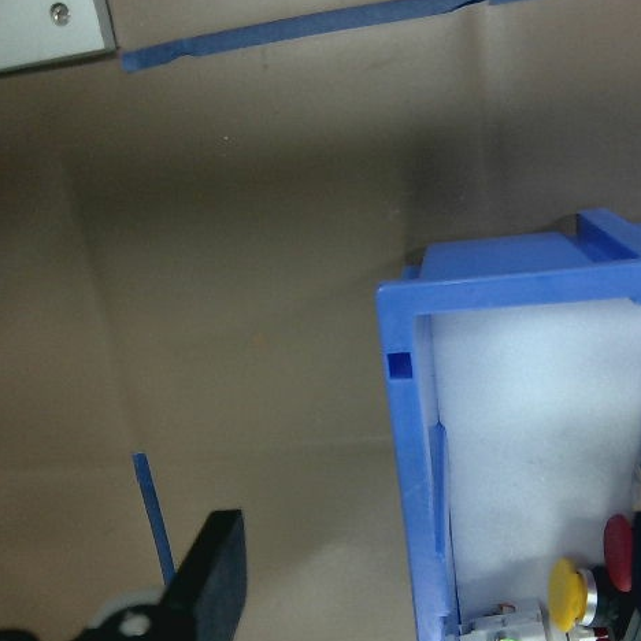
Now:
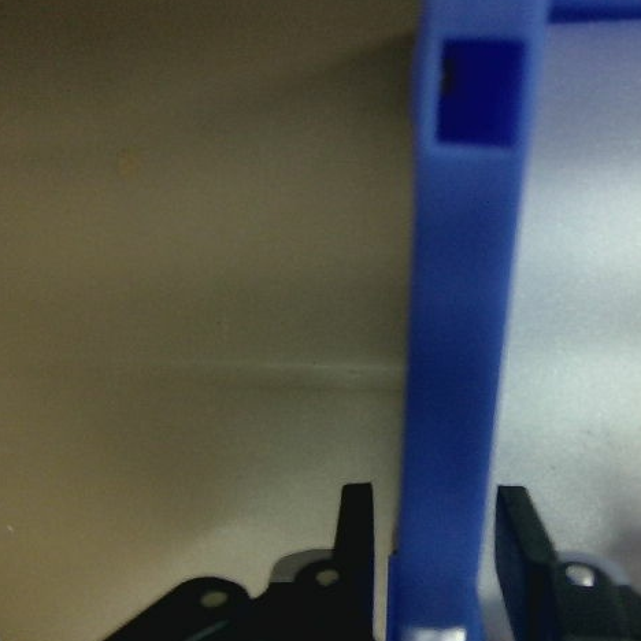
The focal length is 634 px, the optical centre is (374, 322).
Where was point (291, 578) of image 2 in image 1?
on the gripper
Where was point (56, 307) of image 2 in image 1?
[227, 424]
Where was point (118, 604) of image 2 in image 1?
[269, 603]
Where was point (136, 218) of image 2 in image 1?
[267, 373]
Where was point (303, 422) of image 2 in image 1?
[369, 474]
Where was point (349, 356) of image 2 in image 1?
[390, 433]
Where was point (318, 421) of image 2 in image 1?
[377, 473]
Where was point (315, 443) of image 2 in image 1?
[377, 486]
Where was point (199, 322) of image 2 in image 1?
[305, 424]
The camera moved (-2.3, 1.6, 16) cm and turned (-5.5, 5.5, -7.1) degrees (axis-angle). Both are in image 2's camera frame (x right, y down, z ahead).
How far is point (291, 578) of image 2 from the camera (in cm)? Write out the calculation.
Match in image 1: it moves with the camera, so can't triangulate
Estimated depth ≈ 11.4 cm
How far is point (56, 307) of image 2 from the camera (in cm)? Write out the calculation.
Match in image 1: (227, 424)
Lens distortion: small
With the camera's turn undone = (227, 424) rotated by (5.5, -5.5, 7.1) degrees = (155, 341)
Shift in x = 155 - 56 = 99 px
Pixels from centre = 155 - 374 = -219 px
Depth = (focal length · move right - pixels from centre · move ahead) / shift = (634 · (-2.3) - (-219) · 16) / 99 = (-1458.2 - (-3504)) / 99 = 2045.8 / 99 = 20.7 cm
